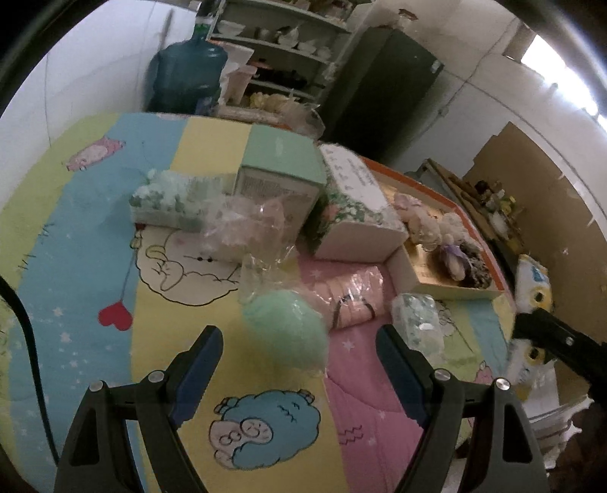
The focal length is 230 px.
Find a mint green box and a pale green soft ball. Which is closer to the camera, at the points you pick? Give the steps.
Mint green box: pixel (283, 163), depth ≈ 16.1 cm
Pale green soft ball: pixel (281, 321), depth ≈ 12.3 cm
Depths: 12.3 < 16.1
Closer to the camera: pale green soft ball
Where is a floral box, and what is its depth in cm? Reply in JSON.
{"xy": [353, 223], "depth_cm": 17.4}
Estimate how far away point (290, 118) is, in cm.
86.8
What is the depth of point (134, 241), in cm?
15.0
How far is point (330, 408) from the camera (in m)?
0.14
